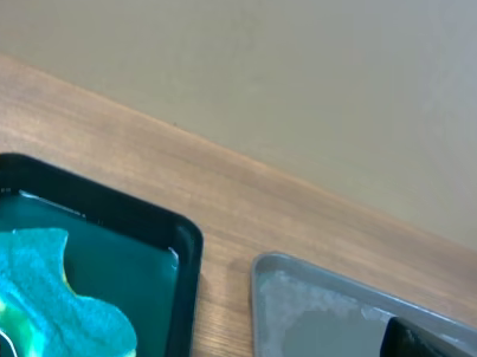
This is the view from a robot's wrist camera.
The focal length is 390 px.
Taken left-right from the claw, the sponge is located 6.9 cm to the left.
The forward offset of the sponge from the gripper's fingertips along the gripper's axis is 9.3 cm.
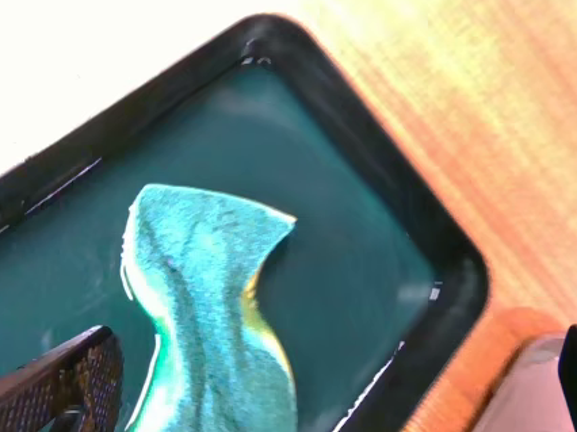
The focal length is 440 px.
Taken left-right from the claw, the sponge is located 5.6 cm to the left.
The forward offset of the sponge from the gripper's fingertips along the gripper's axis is 8.4 cm.
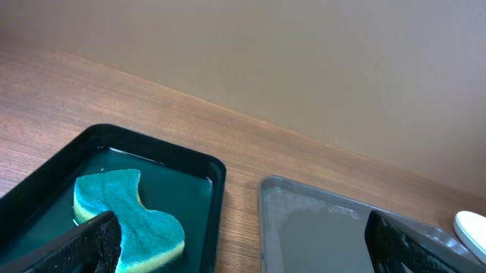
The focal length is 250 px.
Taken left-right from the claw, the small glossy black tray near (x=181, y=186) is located 8.5 cm to the left.
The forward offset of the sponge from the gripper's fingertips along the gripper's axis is 12.7 cm.
